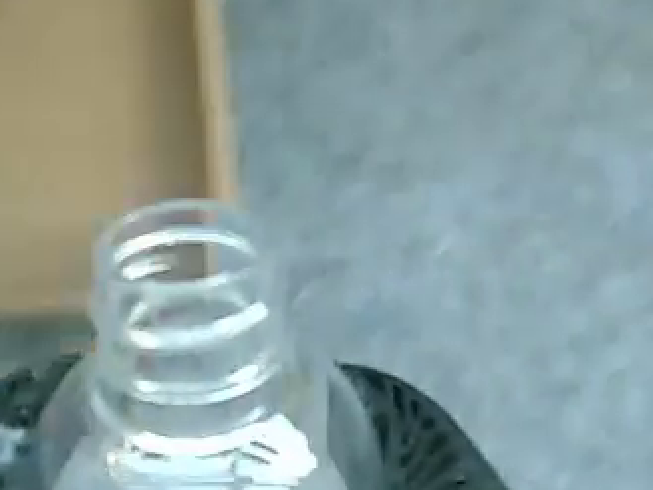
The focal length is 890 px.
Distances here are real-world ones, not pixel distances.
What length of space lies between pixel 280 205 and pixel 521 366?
0.09 meters

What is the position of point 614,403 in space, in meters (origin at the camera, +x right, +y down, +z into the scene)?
(0.091, 0.050, 0.298)

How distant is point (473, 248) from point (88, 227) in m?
0.12

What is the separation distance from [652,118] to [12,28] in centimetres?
20.6

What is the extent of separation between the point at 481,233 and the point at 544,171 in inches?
1.14

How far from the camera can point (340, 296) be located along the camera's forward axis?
0.29 meters

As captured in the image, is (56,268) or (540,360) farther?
(540,360)

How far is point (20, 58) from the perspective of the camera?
0.27 m

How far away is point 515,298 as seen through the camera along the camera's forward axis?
0.29 m

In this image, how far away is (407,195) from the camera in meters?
0.29

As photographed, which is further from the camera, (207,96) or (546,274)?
(546,274)

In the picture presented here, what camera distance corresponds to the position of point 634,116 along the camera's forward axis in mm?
300

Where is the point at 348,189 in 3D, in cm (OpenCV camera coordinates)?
(0.7, -1.8, 28.8)

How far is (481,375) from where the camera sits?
292mm

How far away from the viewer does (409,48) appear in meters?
0.29

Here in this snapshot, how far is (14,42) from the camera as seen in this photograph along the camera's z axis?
10.61 inches

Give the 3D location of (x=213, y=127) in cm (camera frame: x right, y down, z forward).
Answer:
(-3.1, -3.2, 24.0)

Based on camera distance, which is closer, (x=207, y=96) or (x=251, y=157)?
(x=207, y=96)

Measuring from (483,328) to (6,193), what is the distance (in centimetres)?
15.6

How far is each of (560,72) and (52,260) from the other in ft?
0.57

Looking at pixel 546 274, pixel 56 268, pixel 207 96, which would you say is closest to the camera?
pixel 207 96

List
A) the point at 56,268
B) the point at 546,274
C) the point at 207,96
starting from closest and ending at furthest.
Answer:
the point at 207,96
the point at 56,268
the point at 546,274

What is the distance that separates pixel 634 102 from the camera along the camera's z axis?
0.30 meters
